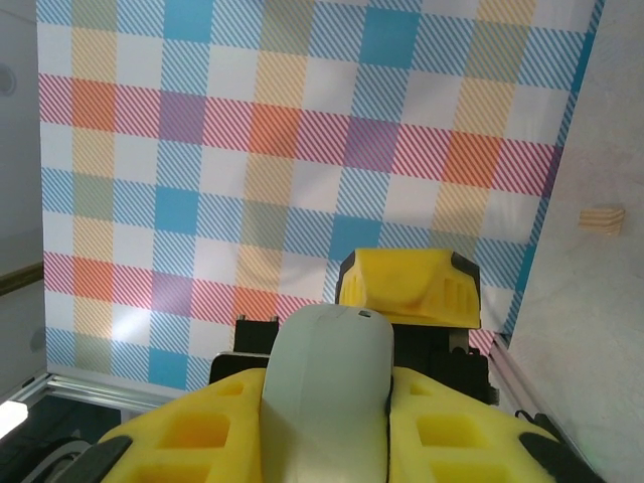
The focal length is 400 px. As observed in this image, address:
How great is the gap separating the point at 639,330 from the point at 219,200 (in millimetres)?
645

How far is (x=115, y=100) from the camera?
732mm

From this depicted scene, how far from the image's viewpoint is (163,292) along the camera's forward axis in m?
0.813

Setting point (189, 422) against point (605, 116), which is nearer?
point (189, 422)

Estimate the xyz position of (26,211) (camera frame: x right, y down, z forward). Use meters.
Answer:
(-0.839, -0.090, 1.130)

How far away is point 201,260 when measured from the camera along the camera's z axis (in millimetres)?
784

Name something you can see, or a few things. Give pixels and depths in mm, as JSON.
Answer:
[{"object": "case", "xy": [327, 392], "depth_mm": 74}]

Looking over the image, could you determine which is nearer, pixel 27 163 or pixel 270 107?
pixel 270 107

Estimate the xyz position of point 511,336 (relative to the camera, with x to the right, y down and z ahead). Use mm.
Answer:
(333, 161, 674)

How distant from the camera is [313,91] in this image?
686 mm

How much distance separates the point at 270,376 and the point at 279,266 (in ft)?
2.268

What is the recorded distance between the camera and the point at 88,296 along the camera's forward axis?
0.842 m

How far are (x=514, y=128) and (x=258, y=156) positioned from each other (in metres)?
0.447

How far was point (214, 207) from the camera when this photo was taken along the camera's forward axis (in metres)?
0.756

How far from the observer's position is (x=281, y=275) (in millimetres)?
770

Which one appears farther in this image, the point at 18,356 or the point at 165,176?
the point at 18,356

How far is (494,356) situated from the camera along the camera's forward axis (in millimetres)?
732

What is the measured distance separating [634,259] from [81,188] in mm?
898
